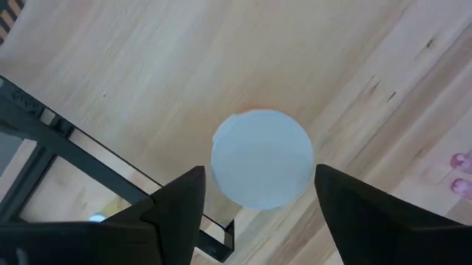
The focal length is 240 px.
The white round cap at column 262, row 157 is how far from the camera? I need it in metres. 0.103m
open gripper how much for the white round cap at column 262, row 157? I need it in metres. 0.044m
